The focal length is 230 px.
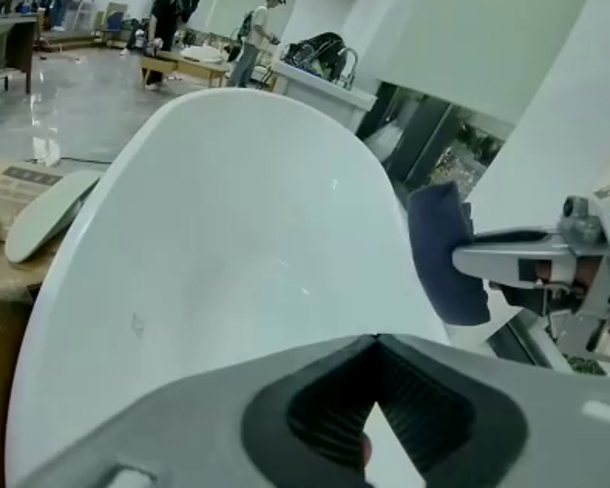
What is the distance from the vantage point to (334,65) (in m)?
1.277

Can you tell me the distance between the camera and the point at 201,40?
4.179 meters

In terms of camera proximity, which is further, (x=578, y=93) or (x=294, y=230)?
(x=294, y=230)

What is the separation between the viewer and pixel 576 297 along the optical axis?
9.3 centimetres

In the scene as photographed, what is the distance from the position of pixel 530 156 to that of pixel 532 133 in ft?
0.166

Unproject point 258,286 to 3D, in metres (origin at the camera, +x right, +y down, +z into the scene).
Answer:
(-0.168, 0.152, 0.863)

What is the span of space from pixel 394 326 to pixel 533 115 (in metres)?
0.536

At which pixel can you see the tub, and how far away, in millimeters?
(226, 249), 885 millimeters

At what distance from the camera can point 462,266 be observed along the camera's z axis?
17.6cm

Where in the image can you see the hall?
[255,33]

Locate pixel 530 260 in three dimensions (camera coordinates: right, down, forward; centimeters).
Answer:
(16.3, 1.6, 12.0)

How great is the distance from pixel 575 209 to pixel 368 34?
6.995 ft

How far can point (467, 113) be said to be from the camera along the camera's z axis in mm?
893

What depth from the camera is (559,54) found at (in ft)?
0.592

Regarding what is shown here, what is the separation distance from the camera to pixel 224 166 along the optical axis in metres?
0.805

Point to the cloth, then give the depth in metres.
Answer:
(436, 249), 0.201 metres

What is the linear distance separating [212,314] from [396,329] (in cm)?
56.7

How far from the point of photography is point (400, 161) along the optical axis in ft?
3.765

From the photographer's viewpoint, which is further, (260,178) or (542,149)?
(260,178)

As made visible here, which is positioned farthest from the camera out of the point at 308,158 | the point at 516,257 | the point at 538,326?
the point at 308,158
